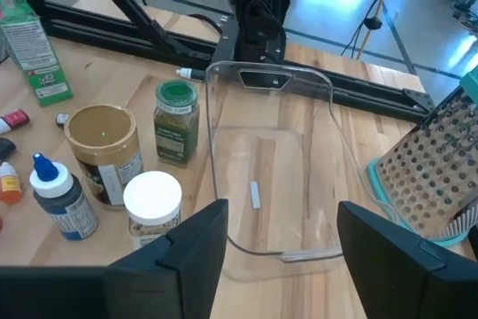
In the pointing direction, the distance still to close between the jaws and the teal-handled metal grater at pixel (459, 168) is 20.0 cm.
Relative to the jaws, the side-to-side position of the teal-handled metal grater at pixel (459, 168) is 21.1 cm right.
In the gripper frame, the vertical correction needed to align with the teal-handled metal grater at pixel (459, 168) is 6.4 cm down.
